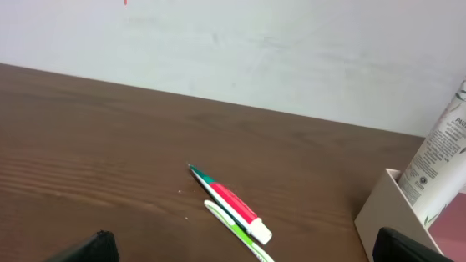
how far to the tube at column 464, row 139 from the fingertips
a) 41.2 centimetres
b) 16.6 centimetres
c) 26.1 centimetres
c) 26.1 centimetres
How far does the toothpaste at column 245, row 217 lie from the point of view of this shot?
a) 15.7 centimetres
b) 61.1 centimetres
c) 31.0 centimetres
c) 31.0 centimetres
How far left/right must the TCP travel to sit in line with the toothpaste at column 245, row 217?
0.8 centimetres to the right
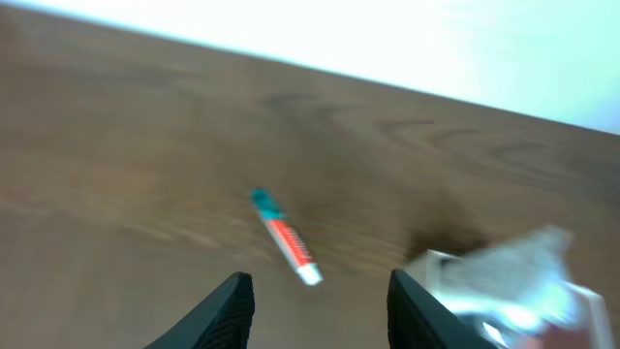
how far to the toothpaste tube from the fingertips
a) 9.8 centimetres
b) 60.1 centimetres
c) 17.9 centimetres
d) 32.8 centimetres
d) 32.8 centimetres
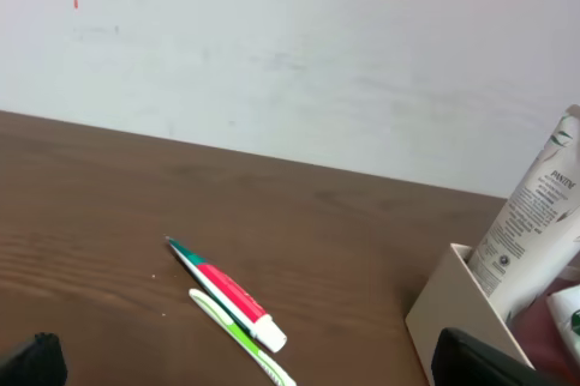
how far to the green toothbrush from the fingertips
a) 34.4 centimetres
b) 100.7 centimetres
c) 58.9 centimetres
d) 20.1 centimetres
d) 20.1 centimetres
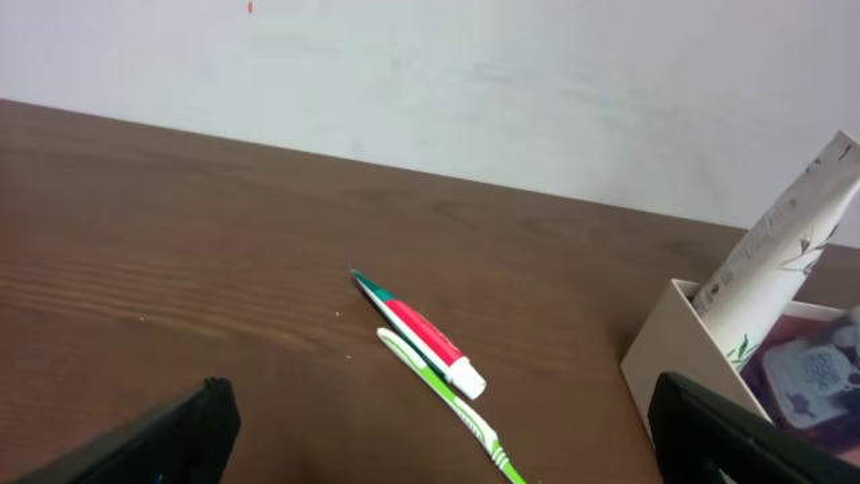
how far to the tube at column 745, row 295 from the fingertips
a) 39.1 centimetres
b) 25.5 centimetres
b) 25.5 centimetres
